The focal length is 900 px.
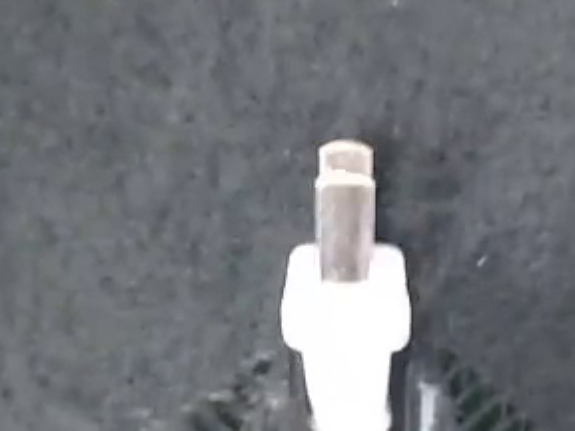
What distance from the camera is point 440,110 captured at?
4.37 inches

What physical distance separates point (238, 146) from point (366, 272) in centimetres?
2.5

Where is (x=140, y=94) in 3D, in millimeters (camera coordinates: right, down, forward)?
(-18, -15, 115)

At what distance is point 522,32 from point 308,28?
0.084ft

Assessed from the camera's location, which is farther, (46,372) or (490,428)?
(46,372)

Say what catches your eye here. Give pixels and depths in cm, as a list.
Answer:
- white two-prong plug [344, 368]: 10.2 cm

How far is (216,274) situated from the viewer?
0.394 ft

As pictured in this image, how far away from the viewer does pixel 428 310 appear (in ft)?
0.39

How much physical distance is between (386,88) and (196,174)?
0.03 meters

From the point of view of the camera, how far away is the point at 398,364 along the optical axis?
12.0 centimetres

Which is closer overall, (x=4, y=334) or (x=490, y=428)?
(x=490, y=428)

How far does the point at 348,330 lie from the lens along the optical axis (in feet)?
0.33

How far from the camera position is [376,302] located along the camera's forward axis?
10.1cm

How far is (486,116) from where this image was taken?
0.11 m

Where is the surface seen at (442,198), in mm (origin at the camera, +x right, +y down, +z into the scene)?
(20, -2, 114)

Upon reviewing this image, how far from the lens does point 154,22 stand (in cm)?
11.3
